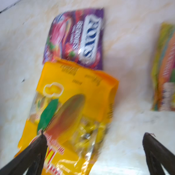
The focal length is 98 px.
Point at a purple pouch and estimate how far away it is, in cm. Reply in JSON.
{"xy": [76, 38], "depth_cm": 20.0}
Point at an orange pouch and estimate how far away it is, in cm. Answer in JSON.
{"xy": [73, 108], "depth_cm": 14.9}
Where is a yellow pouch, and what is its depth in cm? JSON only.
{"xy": [76, 93], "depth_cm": 15.4}
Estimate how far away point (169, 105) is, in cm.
13.7
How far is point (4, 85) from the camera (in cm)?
31.2
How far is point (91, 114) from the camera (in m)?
0.139
